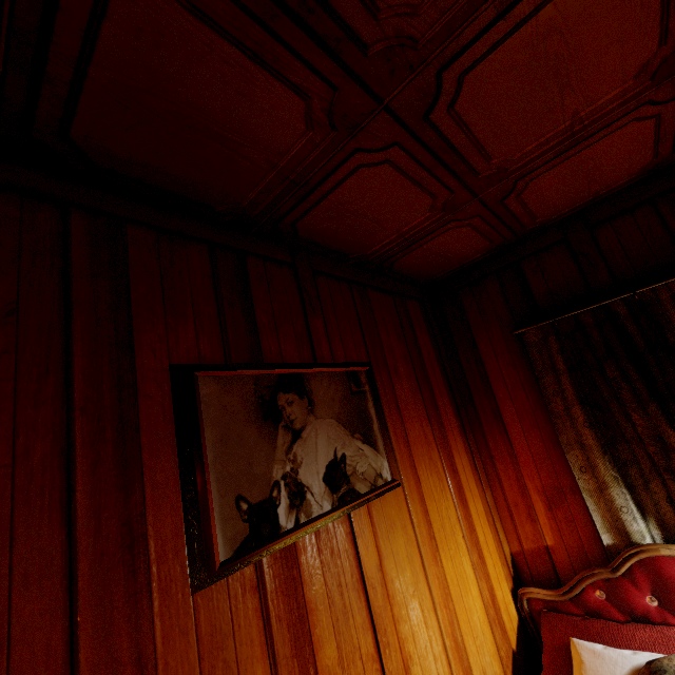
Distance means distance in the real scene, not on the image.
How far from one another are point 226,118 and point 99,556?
3.98ft

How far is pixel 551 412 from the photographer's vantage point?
2.07 m

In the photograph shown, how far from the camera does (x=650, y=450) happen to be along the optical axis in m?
1.75

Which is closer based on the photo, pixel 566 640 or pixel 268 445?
pixel 268 445

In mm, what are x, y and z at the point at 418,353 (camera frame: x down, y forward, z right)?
(112, 2314, 553)

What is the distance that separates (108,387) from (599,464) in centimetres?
239

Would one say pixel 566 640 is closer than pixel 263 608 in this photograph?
No

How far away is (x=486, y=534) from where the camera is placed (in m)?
2.14

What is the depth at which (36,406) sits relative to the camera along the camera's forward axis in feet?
2.68

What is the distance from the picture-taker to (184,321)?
1.17 m

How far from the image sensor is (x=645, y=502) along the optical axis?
70.7 inches

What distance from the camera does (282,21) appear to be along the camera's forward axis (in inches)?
31.7

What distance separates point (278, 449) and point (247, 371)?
1.02 ft

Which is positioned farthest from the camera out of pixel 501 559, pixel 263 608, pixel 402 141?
pixel 501 559

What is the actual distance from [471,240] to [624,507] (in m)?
1.73

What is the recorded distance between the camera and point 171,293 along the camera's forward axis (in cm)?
117

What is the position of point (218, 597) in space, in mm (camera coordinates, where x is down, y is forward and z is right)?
(733, 952, -335)

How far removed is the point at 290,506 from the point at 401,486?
2.33 feet

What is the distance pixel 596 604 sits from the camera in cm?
183

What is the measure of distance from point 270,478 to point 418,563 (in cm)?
93

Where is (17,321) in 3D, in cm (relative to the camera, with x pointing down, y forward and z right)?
(-4, 85, -80)

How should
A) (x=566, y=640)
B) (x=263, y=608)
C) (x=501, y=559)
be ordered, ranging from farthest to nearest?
(x=501, y=559), (x=566, y=640), (x=263, y=608)

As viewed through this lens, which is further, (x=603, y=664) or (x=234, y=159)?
(x=603, y=664)
